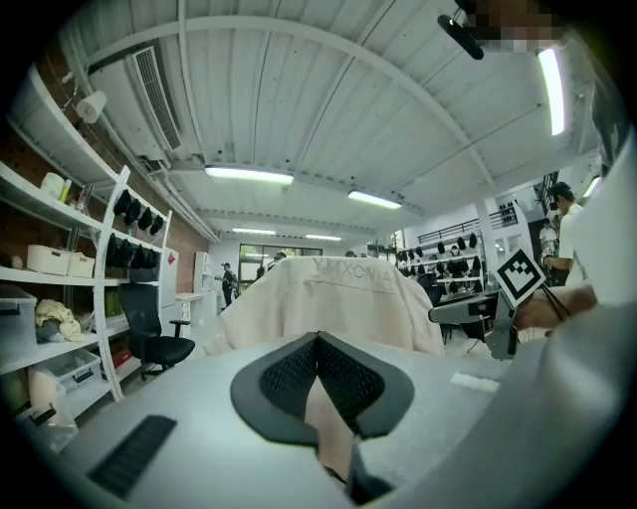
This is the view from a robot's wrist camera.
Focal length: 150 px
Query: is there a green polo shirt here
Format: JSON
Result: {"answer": false}
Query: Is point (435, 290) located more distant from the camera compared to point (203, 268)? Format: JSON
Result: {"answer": false}
